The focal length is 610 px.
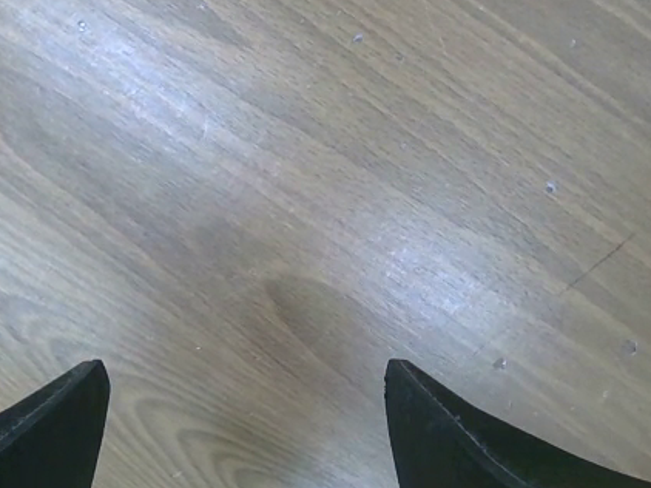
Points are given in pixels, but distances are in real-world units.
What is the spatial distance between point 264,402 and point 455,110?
13.1 centimetres

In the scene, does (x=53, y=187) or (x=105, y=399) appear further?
(x=53, y=187)

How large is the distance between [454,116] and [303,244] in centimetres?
7.3

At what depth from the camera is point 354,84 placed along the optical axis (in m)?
0.233

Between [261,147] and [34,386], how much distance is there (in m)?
0.129

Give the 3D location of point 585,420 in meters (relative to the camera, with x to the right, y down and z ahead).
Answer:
(0.098, 0.067, 0.234)

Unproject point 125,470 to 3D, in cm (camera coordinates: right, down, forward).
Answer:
(-7.9, 8.9, 22.7)

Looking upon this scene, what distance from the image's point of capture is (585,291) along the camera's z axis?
235 mm

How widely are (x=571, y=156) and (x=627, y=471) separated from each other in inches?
4.77

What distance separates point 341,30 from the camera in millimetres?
234

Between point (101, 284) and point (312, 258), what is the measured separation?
3.25 inches

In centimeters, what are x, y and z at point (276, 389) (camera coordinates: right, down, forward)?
(-1.9, 5.6, 23.0)

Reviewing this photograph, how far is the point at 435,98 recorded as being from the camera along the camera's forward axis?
0.234 metres

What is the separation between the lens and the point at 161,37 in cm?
23.1

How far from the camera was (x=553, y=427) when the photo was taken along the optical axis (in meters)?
0.233

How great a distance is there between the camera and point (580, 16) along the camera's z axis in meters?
0.237

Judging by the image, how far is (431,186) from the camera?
23.4cm

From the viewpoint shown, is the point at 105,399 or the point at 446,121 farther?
the point at 446,121

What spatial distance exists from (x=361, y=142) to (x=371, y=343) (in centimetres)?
7.6

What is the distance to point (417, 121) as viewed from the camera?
234 mm
